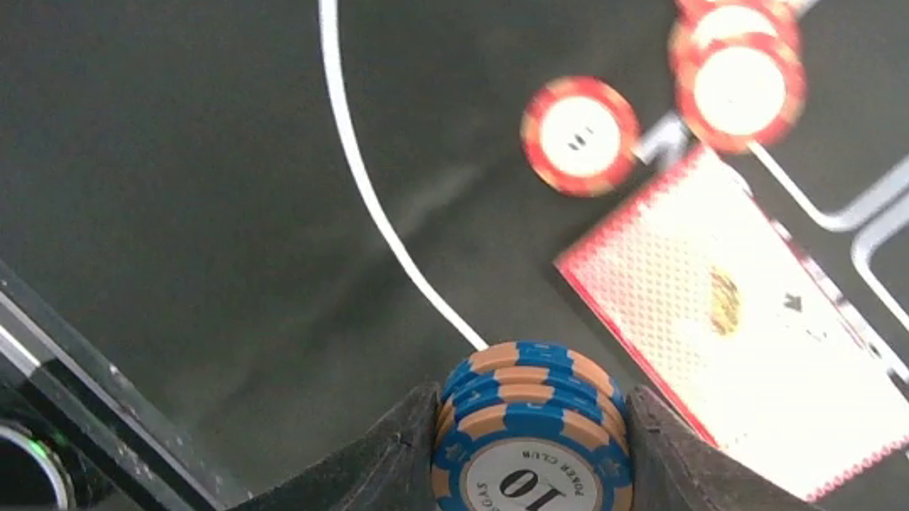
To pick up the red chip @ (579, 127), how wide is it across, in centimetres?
4.3

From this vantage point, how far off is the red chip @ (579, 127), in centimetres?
23.4

